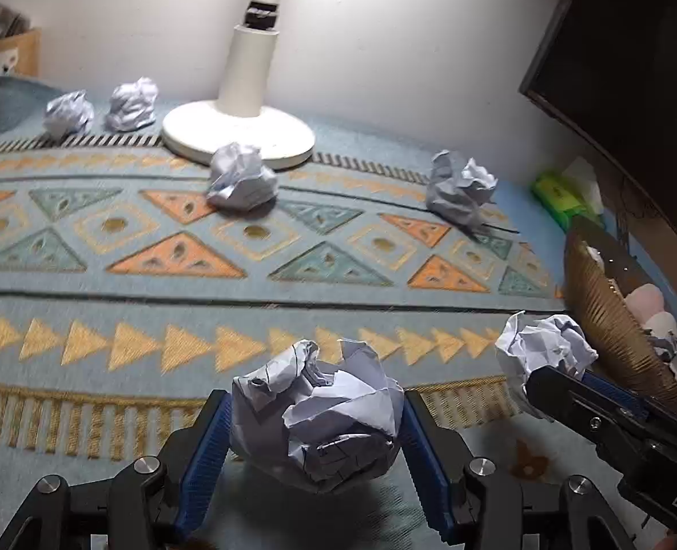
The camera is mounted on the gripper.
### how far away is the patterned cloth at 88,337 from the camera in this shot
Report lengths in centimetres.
13.9 cm

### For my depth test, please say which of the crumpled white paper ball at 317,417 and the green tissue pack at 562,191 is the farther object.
the green tissue pack

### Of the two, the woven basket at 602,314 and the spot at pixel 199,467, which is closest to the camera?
the spot at pixel 199,467

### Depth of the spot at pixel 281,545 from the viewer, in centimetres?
10.6 cm

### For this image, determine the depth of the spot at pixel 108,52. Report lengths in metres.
0.291 m

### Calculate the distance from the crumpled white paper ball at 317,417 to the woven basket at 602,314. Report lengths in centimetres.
27.2 cm

